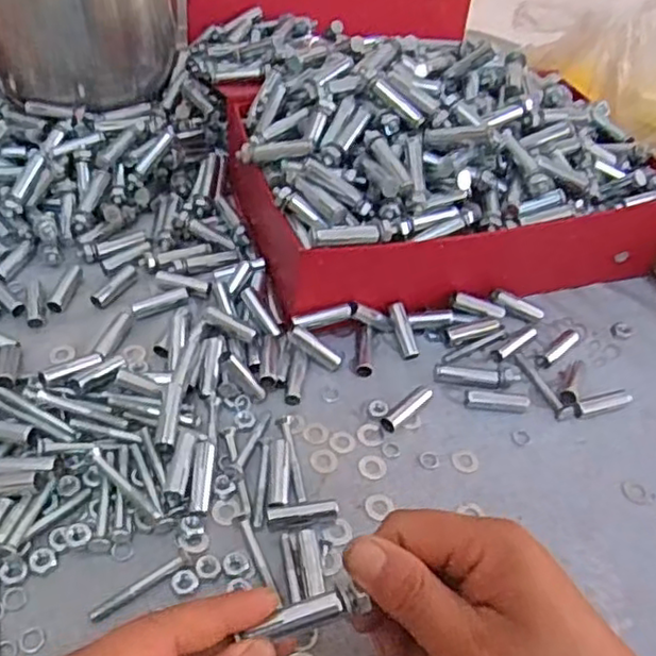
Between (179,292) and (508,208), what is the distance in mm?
232

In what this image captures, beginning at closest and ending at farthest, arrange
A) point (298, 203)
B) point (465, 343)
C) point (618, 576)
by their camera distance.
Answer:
point (618, 576), point (298, 203), point (465, 343)

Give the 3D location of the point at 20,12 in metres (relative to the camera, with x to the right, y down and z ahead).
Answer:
(-0.241, -0.248, 0.544)

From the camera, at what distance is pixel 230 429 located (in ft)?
1.369

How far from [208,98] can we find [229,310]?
22.2cm

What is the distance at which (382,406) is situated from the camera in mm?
444

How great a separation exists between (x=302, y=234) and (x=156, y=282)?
0.404ft

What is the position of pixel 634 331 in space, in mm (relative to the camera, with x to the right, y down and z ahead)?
(223, 3, 519)

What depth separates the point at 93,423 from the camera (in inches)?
15.73

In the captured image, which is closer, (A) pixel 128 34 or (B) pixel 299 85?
(B) pixel 299 85

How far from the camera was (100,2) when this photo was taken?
559 mm

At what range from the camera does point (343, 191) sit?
453 millimetres

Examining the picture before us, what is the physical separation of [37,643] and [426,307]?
1.040ft

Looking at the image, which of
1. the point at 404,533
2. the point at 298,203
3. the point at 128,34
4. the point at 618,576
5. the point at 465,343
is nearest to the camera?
the point at 404,533

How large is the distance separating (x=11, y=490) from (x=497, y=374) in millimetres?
305

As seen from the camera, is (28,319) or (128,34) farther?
(128,34)

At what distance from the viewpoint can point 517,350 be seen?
491mm

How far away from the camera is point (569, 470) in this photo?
43.2 cm

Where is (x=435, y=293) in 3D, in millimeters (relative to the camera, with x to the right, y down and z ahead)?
(77, -24, 510)

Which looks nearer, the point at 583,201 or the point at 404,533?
the point at 404,533

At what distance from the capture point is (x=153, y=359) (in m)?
0.454

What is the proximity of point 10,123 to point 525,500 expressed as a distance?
0.494 meters

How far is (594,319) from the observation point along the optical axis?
0.526 metres
